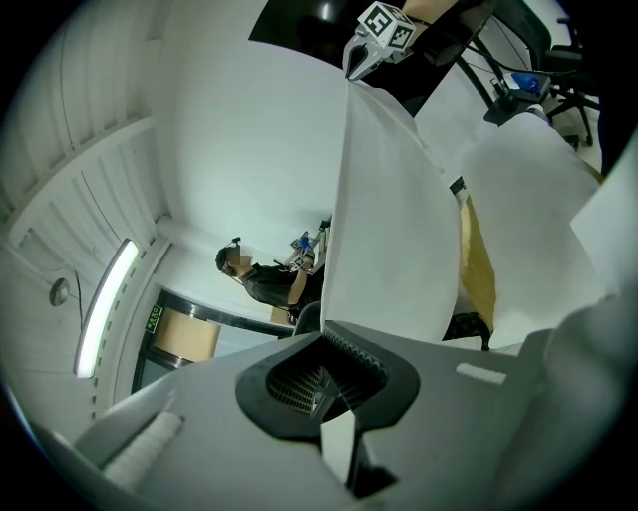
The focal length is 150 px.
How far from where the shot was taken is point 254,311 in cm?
187.4

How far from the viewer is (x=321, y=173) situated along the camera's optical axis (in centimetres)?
110.1

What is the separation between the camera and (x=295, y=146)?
94.5 cm

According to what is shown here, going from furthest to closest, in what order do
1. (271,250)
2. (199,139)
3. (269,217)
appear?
(271,250) > (269,217) > (199,139)

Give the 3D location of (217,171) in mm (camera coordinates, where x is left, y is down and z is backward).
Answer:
(916, -710, -1084)

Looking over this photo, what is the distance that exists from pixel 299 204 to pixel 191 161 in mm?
1100

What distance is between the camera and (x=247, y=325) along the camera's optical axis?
193.5 centimetres

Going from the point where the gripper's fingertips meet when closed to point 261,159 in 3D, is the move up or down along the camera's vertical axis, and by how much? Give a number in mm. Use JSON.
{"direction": "up", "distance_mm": 771}

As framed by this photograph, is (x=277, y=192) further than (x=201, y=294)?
No

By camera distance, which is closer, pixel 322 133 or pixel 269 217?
pixel 322 133

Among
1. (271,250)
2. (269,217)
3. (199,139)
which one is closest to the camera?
(199,139)

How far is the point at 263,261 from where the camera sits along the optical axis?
1.90 meters

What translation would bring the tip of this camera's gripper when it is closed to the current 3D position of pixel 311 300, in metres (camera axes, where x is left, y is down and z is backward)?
(0.086, 0.336, -1.035)

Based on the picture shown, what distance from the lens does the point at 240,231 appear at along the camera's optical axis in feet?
5.44

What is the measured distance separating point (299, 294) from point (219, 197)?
1.24 meters

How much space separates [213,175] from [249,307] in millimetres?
1629

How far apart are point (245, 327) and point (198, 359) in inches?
31.18

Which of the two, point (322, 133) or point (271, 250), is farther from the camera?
point (271, 250)

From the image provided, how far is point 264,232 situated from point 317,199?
29.67 inches

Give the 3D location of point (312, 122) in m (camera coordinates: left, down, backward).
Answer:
(0.059, -0.850, -0.811)

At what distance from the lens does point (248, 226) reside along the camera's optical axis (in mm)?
1589

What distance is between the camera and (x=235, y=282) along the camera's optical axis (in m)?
1.86

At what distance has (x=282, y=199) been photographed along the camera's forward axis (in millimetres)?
1306

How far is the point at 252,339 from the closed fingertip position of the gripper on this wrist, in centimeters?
236.0

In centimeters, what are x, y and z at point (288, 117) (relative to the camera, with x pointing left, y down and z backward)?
(21.7, -88.5, -78.6)

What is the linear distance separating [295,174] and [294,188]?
0.13 m

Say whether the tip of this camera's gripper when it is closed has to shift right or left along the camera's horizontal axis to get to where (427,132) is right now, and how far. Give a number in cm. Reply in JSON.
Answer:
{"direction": "right", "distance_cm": 71.5}
